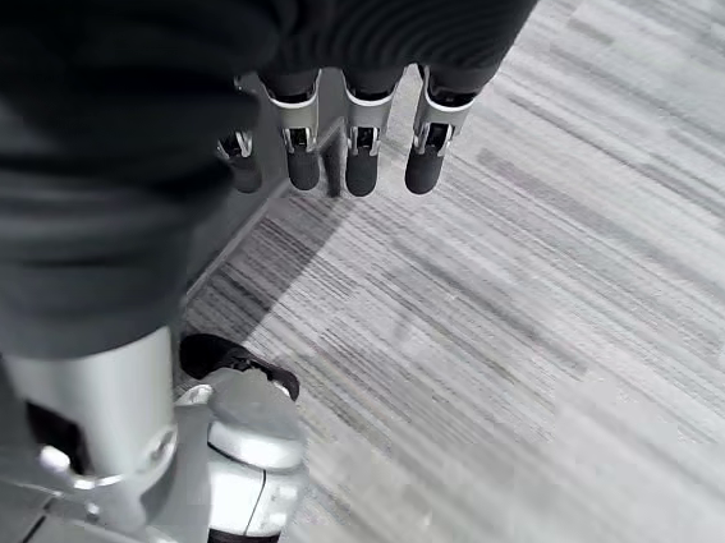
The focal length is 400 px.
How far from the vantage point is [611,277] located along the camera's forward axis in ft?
2.046

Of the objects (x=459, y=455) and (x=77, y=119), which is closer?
(x=77, y=119)

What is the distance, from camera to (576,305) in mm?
612

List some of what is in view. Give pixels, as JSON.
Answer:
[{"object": "striped floor", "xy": [555, 285]}]

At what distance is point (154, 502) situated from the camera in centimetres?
10.8

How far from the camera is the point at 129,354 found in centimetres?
7.1

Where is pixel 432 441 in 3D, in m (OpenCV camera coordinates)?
(0.095, 0.233, 0.561)

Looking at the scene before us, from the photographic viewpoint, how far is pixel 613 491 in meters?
0.547

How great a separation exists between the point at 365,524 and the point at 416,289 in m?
0.328

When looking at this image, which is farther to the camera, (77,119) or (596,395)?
(596,395)

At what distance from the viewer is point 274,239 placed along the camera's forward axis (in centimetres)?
64.2

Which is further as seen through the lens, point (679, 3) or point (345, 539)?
point (679, 3)

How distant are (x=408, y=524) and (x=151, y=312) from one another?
573 millimetres

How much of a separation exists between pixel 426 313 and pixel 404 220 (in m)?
0.153

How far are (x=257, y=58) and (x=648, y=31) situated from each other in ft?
3.066

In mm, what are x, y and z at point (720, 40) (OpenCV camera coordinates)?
(613, -398, 743)

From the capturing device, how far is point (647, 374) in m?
0.585

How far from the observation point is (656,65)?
0.728 meters
